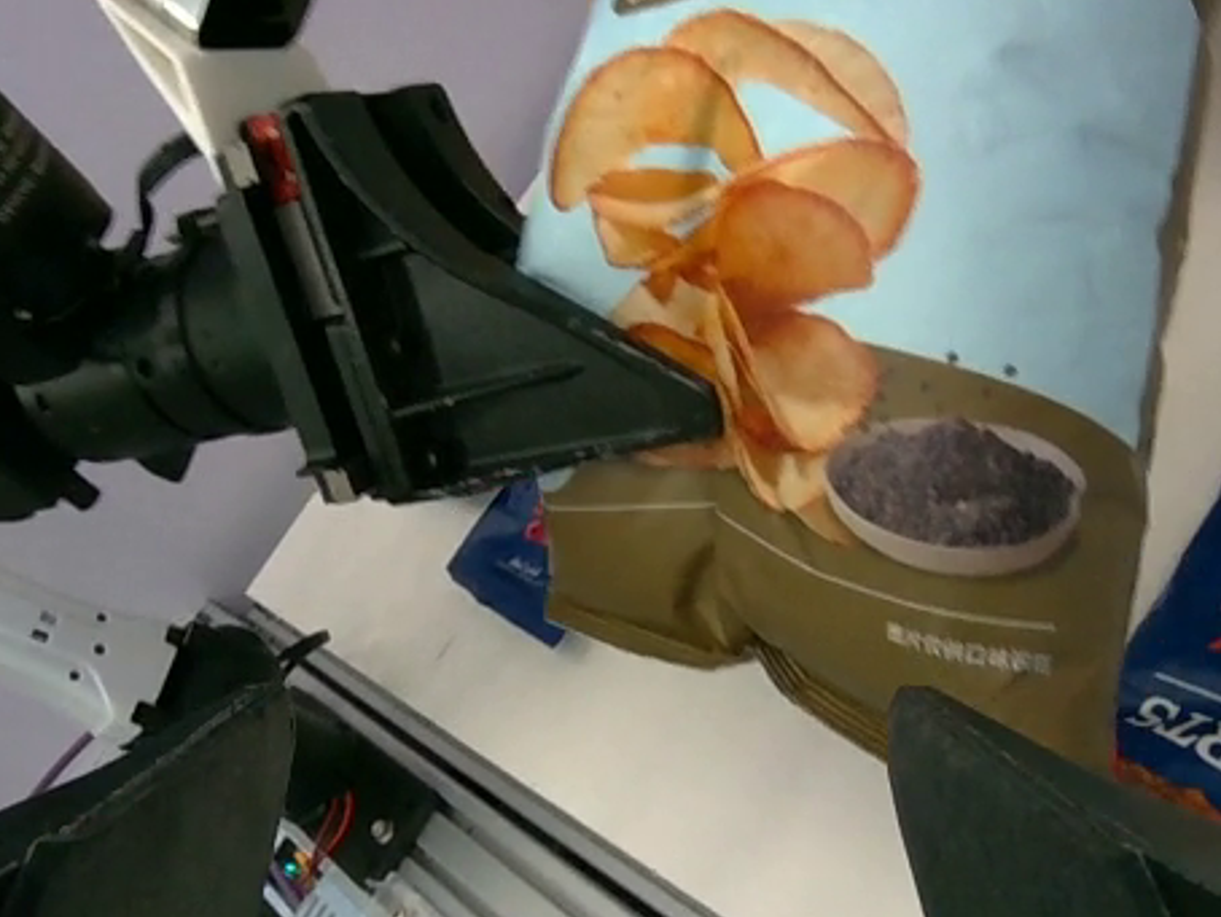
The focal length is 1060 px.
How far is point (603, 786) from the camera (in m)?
0.555
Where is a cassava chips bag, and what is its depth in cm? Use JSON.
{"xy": [870, 151], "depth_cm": 20.3}
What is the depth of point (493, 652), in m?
0.664
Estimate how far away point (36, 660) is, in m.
0.530
